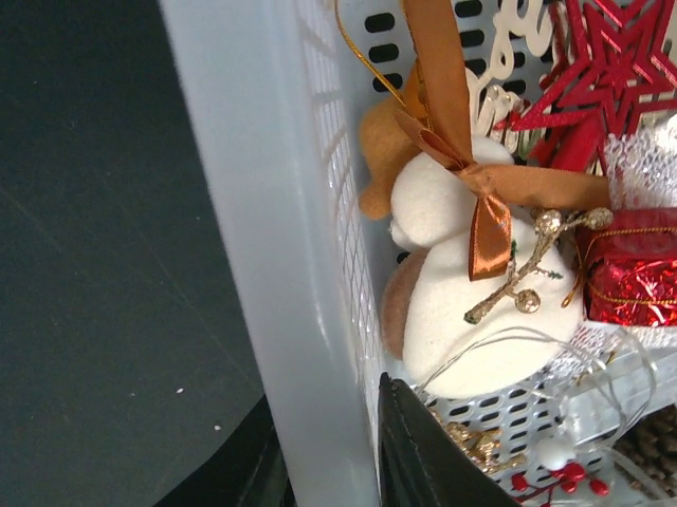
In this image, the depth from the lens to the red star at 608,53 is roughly 0.13 m.
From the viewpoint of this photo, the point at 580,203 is 0.14 m away.
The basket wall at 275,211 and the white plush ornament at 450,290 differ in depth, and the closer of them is the basket wall.
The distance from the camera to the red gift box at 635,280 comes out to 0.14 m.
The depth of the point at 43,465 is 0.18 m.
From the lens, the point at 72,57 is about 0.13 m away.
